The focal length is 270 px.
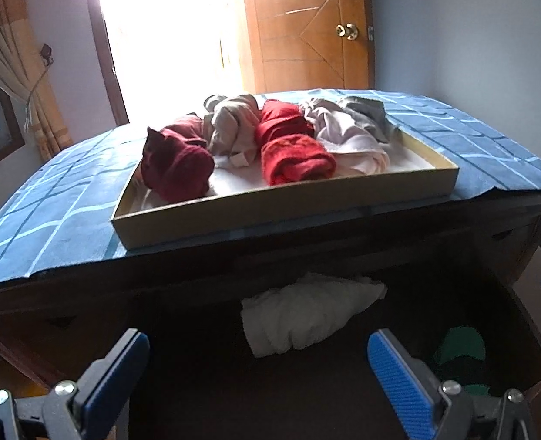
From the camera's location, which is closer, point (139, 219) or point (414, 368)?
point (414, 368)

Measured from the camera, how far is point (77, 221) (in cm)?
23.5

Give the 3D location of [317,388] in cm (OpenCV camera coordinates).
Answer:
(5.1, 17.0, 23.1)

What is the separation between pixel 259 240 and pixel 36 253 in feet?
0.776

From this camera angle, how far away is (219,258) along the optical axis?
0.655ft

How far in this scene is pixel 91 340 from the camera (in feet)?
1.088

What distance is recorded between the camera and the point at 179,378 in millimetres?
240

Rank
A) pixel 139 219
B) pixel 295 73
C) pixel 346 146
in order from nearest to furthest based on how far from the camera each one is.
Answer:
pixel 139 219
pixel 346 146
pixel 295 73

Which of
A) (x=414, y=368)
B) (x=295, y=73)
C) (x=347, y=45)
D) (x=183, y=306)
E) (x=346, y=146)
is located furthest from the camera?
(x=295, y=73)

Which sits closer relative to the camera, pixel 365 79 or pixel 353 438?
pixel 353 438

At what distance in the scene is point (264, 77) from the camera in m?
1.426

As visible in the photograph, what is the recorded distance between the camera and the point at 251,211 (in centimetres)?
18.8

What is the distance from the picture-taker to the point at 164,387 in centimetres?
23.0

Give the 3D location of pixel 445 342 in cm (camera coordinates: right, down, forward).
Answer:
(20.1, 12.9, 23.1)

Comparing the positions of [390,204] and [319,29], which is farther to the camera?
[319,29]

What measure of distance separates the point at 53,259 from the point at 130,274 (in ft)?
0.295

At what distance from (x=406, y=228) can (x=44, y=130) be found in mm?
1449

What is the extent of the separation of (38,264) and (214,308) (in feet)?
0.713

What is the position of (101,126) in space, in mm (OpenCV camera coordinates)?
(-870, -527, 1142)

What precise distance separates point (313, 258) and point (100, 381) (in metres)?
0.190

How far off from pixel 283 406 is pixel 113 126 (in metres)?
1.464

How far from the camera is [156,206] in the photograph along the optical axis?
0.756 feet

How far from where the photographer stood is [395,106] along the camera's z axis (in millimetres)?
591
